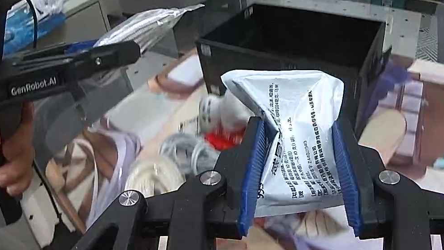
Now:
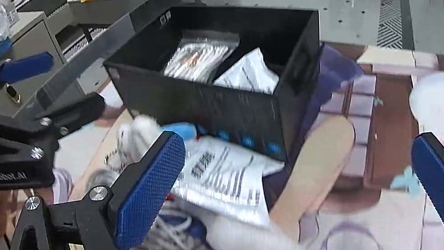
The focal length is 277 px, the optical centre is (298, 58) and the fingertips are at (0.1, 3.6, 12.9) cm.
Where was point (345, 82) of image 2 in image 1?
[398, 84]
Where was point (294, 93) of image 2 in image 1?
[367, 83]
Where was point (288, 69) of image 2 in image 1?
[367, 60]
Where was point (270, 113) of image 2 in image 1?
[352, 91]
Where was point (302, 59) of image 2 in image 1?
[374, 56]
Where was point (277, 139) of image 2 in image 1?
[351, 116]
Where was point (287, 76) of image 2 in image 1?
[366, 66]
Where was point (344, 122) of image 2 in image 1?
[397, 114]
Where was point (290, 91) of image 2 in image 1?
[366, 79]
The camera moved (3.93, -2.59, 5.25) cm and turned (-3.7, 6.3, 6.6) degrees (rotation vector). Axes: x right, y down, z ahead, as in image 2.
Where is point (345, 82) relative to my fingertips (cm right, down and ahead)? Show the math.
In image 1: (398, 84)
Lens distortion: small
Corrected for the turn = (398, 84) rotated by (3.7, -6.3, -6.6) degrees = (366, 56)
Parallax in y = 56 - 82 = -26 px
Pixels from centre = 56 - 58 = -2 px
Depth = (focal length * move down - pixels from centre * move ahead) / parallax = (277 * (-2.59) - (-2) * 5.25) / (-26) = (-717.43 - (-10.5)) / (-26) = -706.93 / (-26) = 27.2 cm
Right of the camera = (x - centre x) * depth / focal length = (345 - 298) * 27.2 / 277 = 4.6 cm
Down from the camera = (y - centre y) * depth / focal length = (82 - 58) * 27.2 / 277 = 2.4 cm
Offset = (right, down, depth) - fingertips = (4.6, 2.4, 27.2) - (0.1, 3.6, 12.9) = (4.5, -1.2, 14.3) cm
Between the fingers? no
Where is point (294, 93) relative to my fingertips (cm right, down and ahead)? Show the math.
In image 1: (367, 83)
Lens distortion: small
Corrected for the turn = (367, 83) rotated by (3.7, -6.3, -6.6) degrees = (337, 59)
Parallax in x = 337 - 294 = 43 px
Pixels from centre = 337 - 298 = 39 px
Depth = (focal length * move right - pixels from centre * move ahead) / parallax = (277 * 3.93 - 39 * 5.25) / 43 = (1088.61 - 204.75) / 43 = 883.86 / 43 = 20.6 cm
Right of the camera = (x - centre x) * depth / focal length = (294 - 298) * 20.6 / 277 = -0.3 cm
Down from the camera = (y - centre y) * depth / focal length = (93 - 58) * 20.6 / 277 = 2.6 cm
Offset = (right, down, depth) - fingertips = (-0.3, 2.6, 20.6) - (0.1, 3.6, 12.9) = (-0.4, -1.0, 7.7) cm
Between the fingers? no
